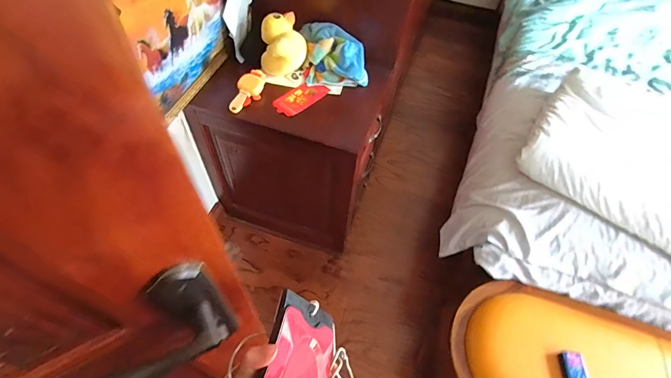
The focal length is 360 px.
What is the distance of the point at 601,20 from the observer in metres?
1.61

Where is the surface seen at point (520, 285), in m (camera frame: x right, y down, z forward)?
(0.554, 0.287, 1.070)

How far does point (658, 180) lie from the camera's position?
0.98 m

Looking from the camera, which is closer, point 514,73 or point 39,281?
point 39,281

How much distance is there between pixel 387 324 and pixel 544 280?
24.34 inches

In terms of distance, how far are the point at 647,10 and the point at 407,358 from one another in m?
1.91

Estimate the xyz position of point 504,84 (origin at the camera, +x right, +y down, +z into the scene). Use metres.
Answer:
(0.667, -0.409, 1.412)

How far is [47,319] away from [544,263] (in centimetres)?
110.3

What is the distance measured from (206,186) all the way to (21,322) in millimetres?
1190

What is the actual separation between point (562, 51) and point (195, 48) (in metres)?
1.42

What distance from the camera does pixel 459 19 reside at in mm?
2546

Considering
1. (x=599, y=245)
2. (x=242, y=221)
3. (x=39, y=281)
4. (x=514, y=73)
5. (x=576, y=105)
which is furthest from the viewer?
(x=242, y=221)

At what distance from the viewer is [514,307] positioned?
1.01m

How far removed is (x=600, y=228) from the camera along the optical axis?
1.00 metres

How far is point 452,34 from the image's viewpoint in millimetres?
2597

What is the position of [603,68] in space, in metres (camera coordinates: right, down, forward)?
(1.047, -0.471, 1.400)

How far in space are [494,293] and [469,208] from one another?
0.27 m

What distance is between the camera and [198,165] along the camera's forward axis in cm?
133.3

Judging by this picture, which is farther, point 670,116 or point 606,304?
point 670,116

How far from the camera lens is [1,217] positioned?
204 mm

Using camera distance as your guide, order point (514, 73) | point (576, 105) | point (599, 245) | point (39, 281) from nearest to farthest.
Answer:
point (39, 281) < point (599, 245) < point (576, 105) < point (514, 73)

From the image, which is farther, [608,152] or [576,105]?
[576,105]

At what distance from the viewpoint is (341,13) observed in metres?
1.15
